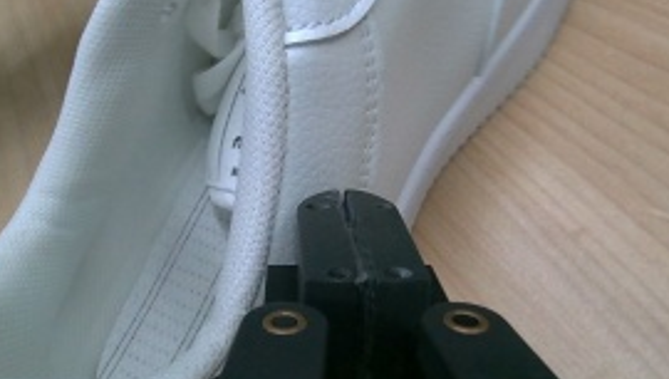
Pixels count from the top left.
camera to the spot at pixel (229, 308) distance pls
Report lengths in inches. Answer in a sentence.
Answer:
In camera coordinates, the spot at pixel (229, 308) has a depth of 4.3 in.
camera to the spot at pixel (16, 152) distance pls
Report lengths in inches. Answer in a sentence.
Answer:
In camera coordinates, the spot at pixel (16, 152) has a depth of 10.5 in.
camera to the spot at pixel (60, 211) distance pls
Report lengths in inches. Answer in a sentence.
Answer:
In camera coordinates, the spot at pixel (60, 211) has a depth of 5.5 in.
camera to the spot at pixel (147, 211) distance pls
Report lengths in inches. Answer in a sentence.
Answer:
In camera coordinates, the spot at pixel (147, 211) has a depth of 6.6 in.
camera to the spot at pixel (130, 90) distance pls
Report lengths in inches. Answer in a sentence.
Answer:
In camera coordinates, the spot at pixel (130, 90) has a depth of 5.9 in.
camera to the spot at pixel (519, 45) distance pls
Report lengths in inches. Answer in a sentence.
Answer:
In camera coordinates, the spot at pixel (519, 45) has a depth of 7.3 in.
